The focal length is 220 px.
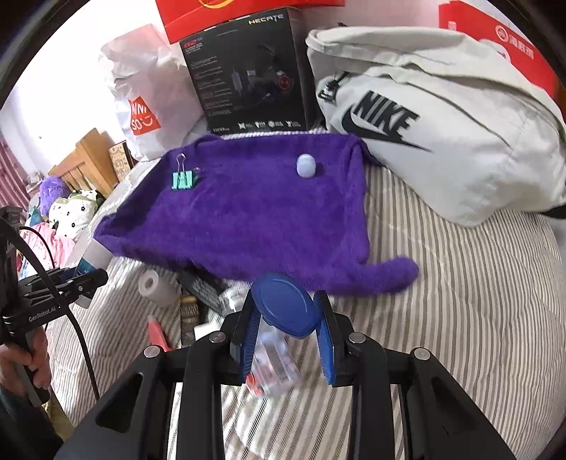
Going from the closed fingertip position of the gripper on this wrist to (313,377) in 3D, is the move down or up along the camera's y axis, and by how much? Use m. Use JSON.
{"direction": "down", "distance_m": 0.065}

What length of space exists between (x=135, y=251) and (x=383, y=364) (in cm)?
25.9

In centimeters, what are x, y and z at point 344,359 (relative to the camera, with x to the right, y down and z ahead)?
(2.0, 4.2, 6.7)

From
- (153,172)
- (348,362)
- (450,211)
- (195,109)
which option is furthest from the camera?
(195,109)

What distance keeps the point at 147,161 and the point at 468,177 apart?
60.2 cm

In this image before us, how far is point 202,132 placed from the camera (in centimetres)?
40.4

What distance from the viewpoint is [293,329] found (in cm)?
8.9

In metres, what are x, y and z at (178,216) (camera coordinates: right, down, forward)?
(-0.148, -0.032, 0.267)

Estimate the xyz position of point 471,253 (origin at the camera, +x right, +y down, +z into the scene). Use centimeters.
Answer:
(19.4, 1.3, 16.9)

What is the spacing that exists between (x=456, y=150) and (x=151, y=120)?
475mm

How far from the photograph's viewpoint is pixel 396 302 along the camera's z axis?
16.2 centimetres

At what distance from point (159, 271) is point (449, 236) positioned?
0.33 m

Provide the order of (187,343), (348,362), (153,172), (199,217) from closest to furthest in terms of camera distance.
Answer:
(348,362) < (187,343) < (199,217) < (153,172)

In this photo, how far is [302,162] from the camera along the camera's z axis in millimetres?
254

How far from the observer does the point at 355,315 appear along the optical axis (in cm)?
16.3

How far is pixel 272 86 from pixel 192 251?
297mm

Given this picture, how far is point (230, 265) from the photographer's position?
0.17 metres

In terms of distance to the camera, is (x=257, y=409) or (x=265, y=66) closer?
(x=257, y=409)

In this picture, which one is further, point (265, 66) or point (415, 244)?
point (265, 66)

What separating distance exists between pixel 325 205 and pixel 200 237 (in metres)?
0.14

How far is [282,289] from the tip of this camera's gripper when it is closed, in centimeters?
3.4

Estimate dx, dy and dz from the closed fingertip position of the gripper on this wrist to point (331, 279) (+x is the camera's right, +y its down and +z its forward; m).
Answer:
(0.030, -0.009, 0.018)

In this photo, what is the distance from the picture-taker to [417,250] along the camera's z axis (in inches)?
7.32

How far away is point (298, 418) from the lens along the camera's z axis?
0.12m

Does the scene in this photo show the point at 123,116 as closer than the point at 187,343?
No

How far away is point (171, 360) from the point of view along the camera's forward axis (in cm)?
6.4

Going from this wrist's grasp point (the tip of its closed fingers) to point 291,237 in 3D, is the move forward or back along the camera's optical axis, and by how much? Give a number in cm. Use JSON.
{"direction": "forward", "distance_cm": 8.5}
